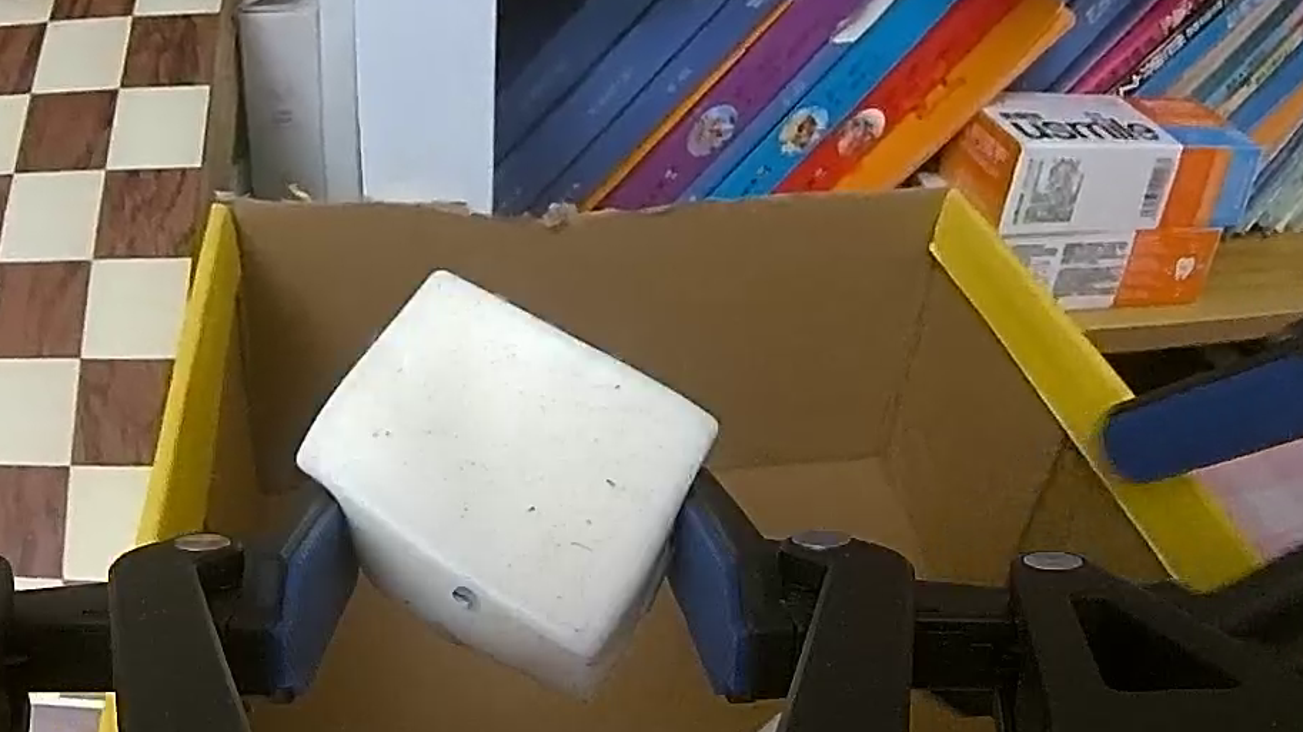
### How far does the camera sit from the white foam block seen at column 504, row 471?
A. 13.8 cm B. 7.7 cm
A

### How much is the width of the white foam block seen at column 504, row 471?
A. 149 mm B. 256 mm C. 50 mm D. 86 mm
C

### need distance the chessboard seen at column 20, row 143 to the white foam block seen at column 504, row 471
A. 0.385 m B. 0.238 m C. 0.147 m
B

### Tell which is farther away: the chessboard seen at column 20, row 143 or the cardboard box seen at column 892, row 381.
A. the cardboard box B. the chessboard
A

